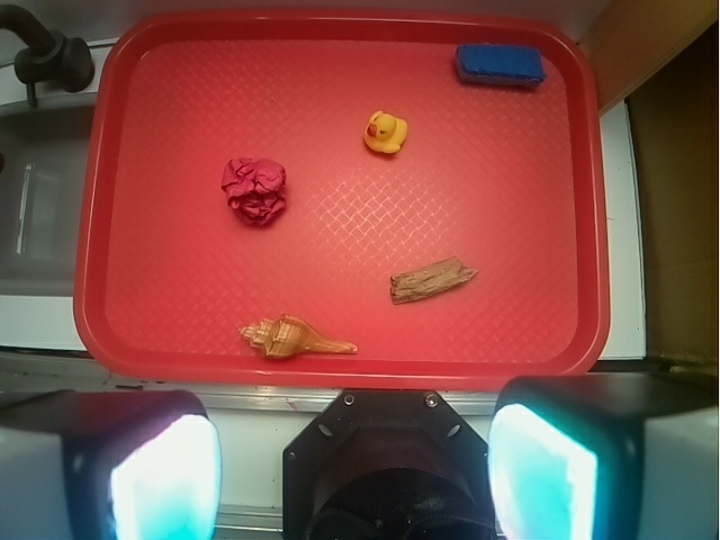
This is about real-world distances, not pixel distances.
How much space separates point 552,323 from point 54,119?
19.00 inches

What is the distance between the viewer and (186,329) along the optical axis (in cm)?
29.8

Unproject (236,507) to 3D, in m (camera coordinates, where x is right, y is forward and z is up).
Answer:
(-0.084, 0.288, -0.187)

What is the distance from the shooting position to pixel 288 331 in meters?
0.275

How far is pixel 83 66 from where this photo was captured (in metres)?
0.312

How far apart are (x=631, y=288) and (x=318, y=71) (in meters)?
0.327

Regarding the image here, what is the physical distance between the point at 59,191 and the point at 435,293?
34.5 centimetres

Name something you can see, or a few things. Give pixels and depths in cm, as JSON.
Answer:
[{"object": "whole tray", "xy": [113, 338], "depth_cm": 29.5}]

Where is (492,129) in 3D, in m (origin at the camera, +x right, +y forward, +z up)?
(0.129, 0.313, 0.125)

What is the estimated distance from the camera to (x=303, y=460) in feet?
0.851

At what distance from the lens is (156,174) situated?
0.310 metres

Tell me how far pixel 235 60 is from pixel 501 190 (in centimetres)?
25.7

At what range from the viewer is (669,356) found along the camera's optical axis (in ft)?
0.895

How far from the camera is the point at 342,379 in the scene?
27.6 centimetres

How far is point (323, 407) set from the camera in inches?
11.48
